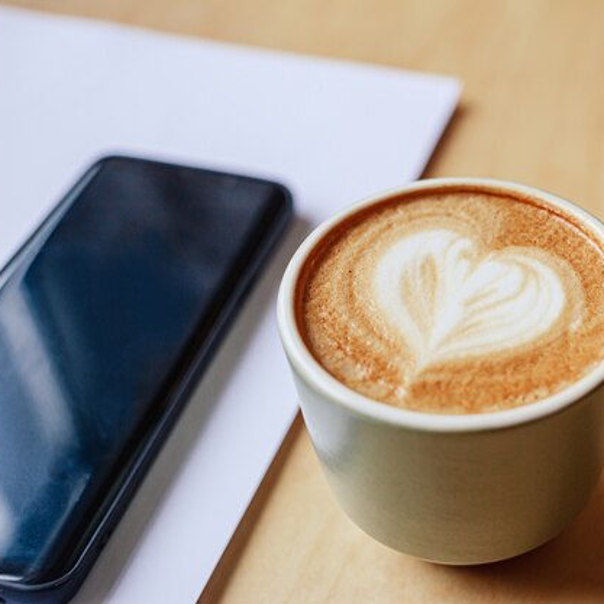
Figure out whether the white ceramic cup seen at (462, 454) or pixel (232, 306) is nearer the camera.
white ceramic cup seen at (462, 454)
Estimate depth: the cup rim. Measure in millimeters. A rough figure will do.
335
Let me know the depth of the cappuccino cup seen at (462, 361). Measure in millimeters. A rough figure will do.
361
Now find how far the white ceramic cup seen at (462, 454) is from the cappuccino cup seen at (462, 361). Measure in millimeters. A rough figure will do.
30
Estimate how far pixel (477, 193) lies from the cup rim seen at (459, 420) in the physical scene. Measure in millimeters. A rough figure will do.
94
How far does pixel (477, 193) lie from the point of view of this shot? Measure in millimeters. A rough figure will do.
408
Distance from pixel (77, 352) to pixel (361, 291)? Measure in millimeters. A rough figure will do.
101
